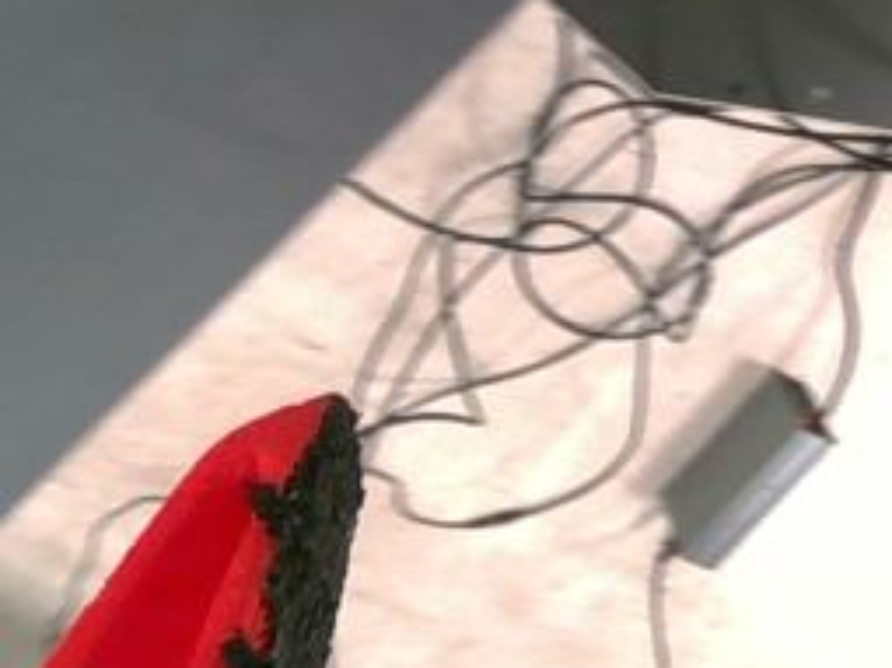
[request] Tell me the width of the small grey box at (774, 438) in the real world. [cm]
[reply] Maybe 9.5 cm.
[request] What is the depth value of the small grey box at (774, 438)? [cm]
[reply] I'd estimate 144.8 cm.
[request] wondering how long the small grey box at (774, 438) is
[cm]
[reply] 22.3 cm or so.
